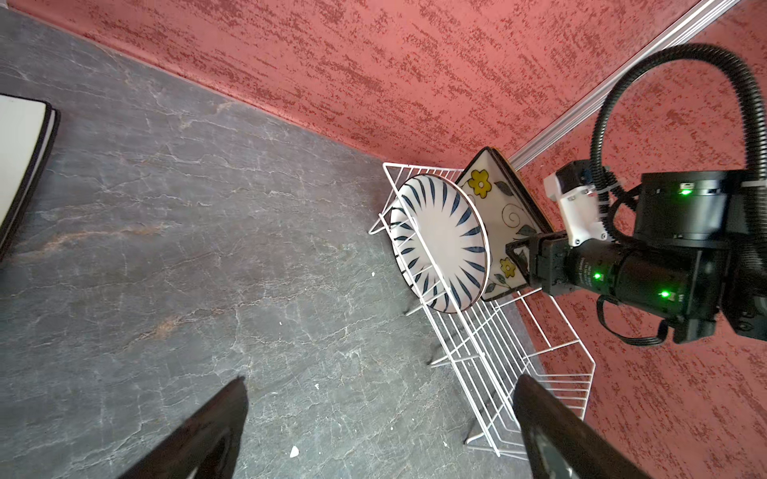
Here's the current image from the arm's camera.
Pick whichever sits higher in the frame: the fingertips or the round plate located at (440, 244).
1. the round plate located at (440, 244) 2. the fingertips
1
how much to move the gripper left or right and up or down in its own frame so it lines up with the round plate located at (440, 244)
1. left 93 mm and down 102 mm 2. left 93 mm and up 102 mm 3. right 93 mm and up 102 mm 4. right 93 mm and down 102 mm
4
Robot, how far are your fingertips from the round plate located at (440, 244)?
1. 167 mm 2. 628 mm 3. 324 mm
3
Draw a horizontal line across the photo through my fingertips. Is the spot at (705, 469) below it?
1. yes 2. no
1
